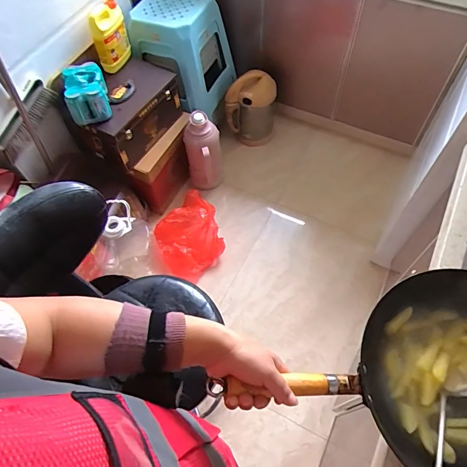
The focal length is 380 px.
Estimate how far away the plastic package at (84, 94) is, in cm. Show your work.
Edge pixels: (80, 64), (92, 124)
Physical size ≈ 21.0 cm
Size in the image = √((92 - 80)² + (124 - 64)²) = 61 px
Distance from the camera = focal length · physical size / size in the image = 380 · 21.0 / 61 = 130.8 cm
